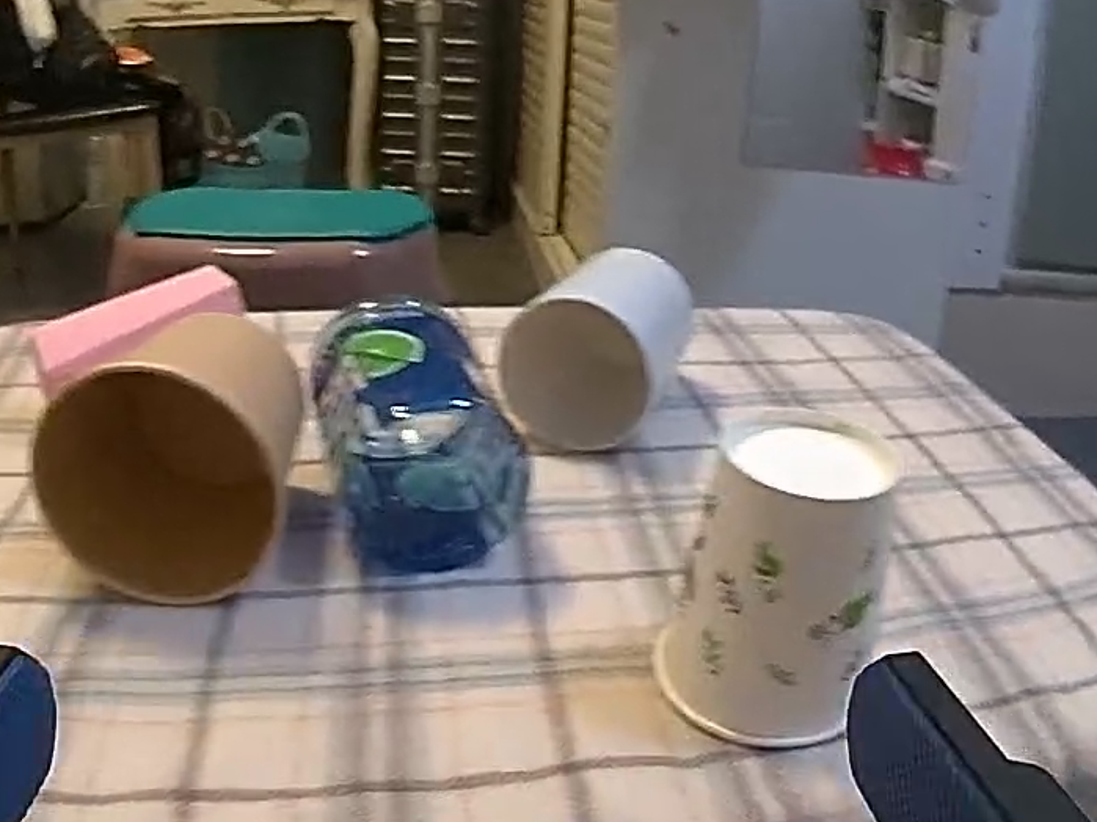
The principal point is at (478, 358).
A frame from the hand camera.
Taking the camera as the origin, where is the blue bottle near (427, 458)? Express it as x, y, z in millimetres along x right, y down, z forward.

(-8, 26, 322)

